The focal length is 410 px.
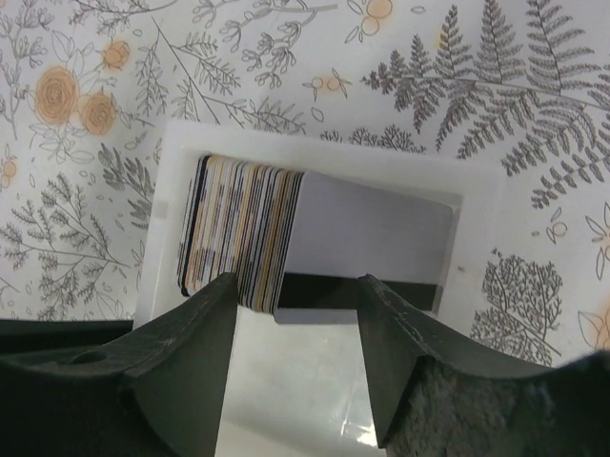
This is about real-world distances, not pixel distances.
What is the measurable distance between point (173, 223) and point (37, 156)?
18.7 centimetres

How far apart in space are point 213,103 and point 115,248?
112 mm

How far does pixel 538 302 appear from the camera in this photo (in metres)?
0.187

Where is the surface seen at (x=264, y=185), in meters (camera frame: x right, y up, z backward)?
(-0.015, 0.015, -0.147)

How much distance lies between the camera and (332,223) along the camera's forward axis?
14.7 cm

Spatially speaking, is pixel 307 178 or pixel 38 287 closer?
pixel 307 178

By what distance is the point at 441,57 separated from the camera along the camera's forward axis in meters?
0.200

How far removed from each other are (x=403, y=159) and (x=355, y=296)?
81 mm

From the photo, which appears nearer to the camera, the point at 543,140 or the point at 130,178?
the point at 543,140

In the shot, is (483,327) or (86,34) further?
(86,34)

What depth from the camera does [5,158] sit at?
0.959 ft

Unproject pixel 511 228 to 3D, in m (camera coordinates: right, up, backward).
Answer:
(0.095, 0.000, -0.190)

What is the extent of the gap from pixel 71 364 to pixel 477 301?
0.175m

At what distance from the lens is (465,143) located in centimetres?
19.6

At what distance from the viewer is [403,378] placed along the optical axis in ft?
0.272

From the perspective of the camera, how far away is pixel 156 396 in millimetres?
67

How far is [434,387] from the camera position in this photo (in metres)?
0.065
